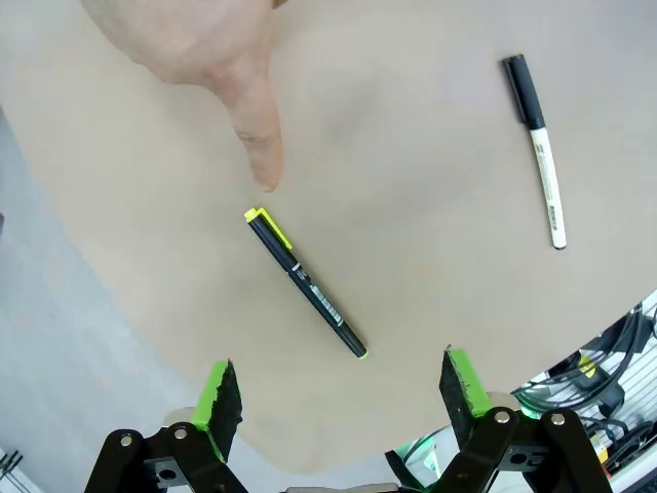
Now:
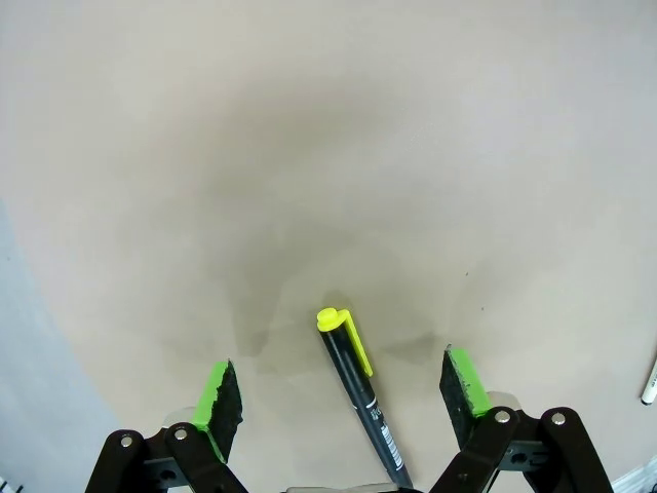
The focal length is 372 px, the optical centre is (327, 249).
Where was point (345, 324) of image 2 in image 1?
[263, 217]
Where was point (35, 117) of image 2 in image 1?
[65, 154]
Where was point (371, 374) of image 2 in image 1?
[292, 250]
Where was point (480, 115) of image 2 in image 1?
[303, 73]
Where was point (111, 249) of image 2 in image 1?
[127, 216]
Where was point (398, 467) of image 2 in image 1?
[341, 325]
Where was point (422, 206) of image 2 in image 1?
[285, 136]
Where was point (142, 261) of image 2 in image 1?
[145, 217]
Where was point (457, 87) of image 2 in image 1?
[284, 63]
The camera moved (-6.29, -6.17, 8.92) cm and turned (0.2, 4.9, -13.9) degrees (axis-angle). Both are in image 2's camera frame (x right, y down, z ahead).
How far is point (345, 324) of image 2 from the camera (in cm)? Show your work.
In image 1: (263, 217)
Lens distortion: small
With the camera's turn undone = (263, 217) rotated by (-0.2, -4.9, 13.9) degrees = (240, 199)
Disparity in y = 199 − 324 = -125 px
Pixels from centre = 199 − 249 = -50 px
Depth = (focal length × move down − pixels from centre × move ahead) ÷ disparity = (372 × (-6.17) − (-50) × 8.92) ÷ (-125) = (-2295.24 − (-446)) ÷ (-125) = -1849.24 ÷ (-125) = 14.8 cm
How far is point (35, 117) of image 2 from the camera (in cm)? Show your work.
In image 1: (65, 154)
Lens distortion: too large to triangulate
Estimated depth ≈ 13.0 cm
